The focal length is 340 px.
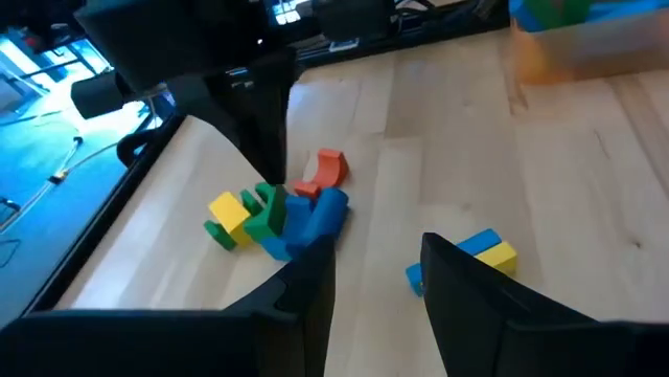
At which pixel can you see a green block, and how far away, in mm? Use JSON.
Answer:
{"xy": [274, 204], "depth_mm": 350}

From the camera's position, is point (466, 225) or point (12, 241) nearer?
point (466, 225)

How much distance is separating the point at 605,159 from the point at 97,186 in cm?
294.7

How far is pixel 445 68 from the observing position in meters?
0.46

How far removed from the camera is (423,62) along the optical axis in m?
0.48

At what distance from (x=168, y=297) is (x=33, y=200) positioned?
3.16m

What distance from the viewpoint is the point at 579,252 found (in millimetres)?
253

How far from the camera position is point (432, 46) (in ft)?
1.66

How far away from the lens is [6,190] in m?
2.90

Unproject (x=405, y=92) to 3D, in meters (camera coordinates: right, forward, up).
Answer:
(0.090, 0.452, 0.133)

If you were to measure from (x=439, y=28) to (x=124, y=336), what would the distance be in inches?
21.80

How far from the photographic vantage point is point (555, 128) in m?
0.33

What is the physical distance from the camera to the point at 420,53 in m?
0.50

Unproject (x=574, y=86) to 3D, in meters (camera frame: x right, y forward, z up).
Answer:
(0.256, 0.362, 0.114)

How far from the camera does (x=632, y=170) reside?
0.922ft

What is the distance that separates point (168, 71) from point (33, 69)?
4886mm

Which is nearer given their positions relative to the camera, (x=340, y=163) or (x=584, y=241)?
(x=584, y=241)
